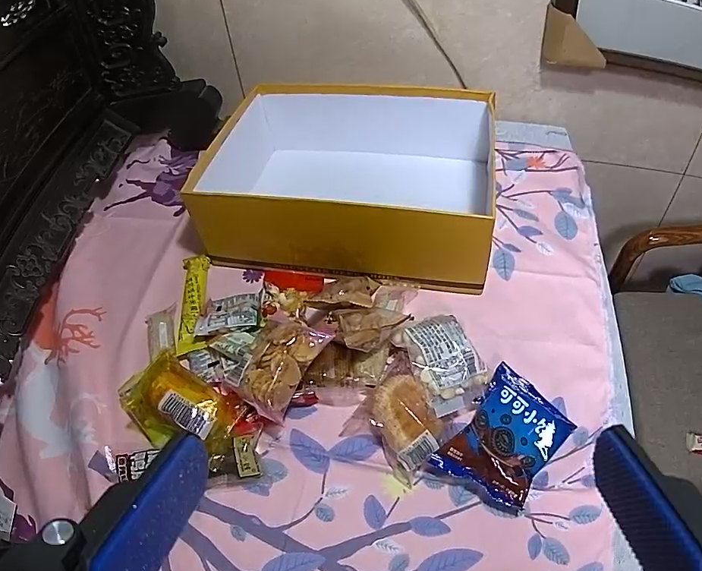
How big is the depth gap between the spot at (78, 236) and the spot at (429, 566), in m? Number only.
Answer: 0.275
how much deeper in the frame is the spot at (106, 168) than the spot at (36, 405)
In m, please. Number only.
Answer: 0.166
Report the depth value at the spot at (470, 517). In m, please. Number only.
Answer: 0.358
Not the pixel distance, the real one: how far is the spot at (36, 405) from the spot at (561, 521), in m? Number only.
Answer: 0.586
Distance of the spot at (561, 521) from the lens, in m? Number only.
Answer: 0.341
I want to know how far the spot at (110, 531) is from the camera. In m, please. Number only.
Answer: 0.071
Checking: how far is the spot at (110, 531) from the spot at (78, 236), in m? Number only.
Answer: 0.664
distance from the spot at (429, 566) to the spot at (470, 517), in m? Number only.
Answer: 0.057
